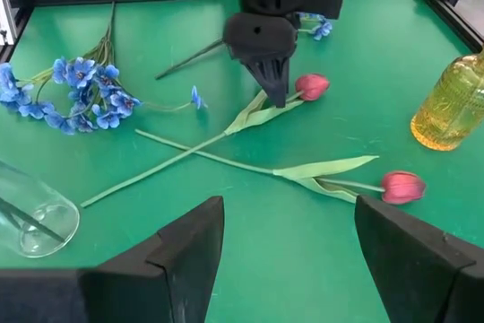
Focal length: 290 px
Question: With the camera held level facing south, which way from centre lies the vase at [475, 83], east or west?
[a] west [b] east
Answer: a

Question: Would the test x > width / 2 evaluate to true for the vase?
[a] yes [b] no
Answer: a

